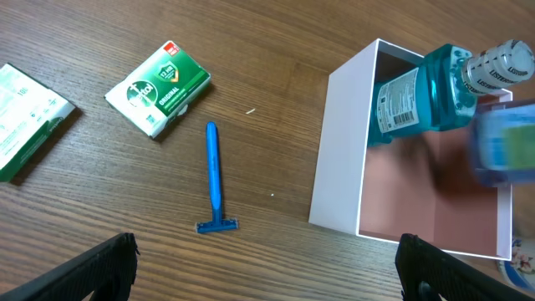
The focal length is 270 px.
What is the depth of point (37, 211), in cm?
24.0
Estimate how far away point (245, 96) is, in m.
0.314
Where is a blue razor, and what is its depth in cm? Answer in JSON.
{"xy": [214, 181], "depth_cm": 27.6}
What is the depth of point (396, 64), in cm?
29.9
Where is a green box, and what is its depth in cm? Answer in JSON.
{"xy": [159, 88], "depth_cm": 26.0}
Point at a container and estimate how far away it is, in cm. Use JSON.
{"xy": [339, 159], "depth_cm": 27.9}
